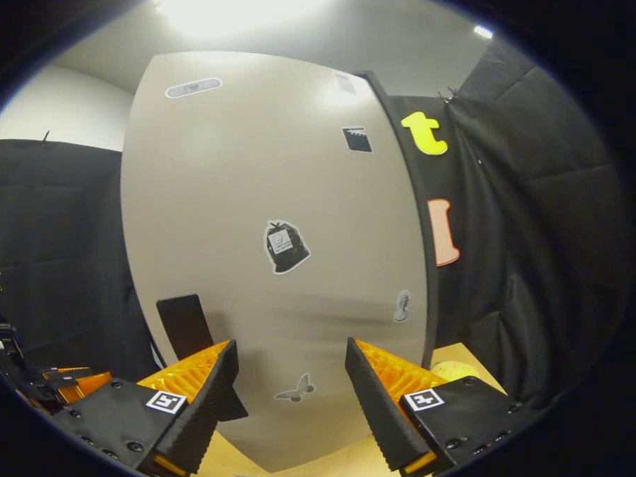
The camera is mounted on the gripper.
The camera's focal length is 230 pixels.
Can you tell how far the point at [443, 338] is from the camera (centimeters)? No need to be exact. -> Approximately 82 centimeters.
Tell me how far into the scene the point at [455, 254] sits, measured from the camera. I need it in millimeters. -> Close to 819 millimeters.
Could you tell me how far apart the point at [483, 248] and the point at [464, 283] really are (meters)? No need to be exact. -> It's about 0.19 meters.
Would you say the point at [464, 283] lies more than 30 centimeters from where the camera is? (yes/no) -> Yes.
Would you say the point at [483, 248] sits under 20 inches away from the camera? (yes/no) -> No.
